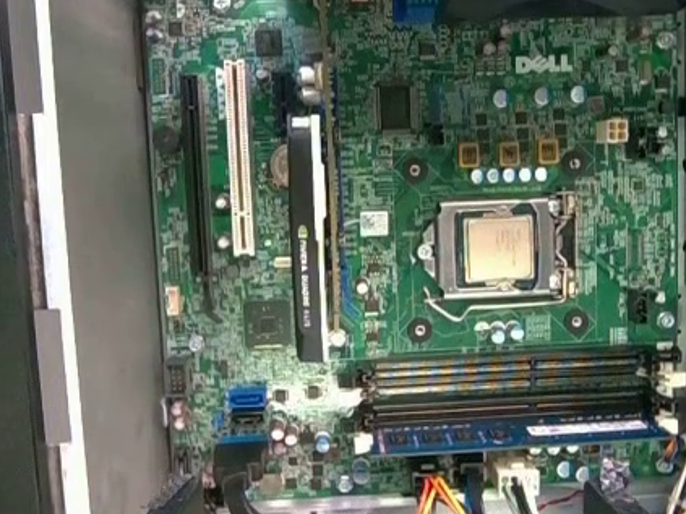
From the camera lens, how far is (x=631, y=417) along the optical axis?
30.1 cm

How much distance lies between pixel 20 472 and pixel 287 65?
200 mm

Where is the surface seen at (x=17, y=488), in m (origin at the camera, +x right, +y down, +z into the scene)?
(-0.073, 0.052, 0.147)

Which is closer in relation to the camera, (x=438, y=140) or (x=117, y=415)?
(x=117, y=415)

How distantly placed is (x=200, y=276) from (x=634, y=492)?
24.1 centimetres

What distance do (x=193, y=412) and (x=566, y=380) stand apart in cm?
17.8

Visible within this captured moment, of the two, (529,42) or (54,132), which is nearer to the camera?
(54,132)

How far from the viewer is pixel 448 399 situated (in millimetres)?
305

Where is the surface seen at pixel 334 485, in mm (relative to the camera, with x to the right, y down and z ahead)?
(-4, 110, 314)

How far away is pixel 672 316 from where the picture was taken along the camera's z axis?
305mm

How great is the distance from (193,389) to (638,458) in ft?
0.717

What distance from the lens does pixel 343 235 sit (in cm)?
29.8

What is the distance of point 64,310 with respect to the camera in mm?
150

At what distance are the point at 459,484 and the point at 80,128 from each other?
0.220 meters

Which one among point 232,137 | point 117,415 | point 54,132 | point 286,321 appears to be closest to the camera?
point 54,132

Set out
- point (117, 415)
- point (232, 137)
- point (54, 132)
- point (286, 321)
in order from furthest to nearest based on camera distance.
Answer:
1. point (286, 321)
2. point (232, 137)
3. point (117, 415)
4. point (54, 132)

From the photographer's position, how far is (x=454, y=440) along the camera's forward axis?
0.946ft

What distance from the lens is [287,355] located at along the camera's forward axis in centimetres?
30.5

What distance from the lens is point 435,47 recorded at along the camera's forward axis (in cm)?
28.9

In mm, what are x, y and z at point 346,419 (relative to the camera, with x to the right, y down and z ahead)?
(2, 73, 293)

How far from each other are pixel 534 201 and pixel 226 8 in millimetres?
165

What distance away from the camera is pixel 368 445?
0.950 ft
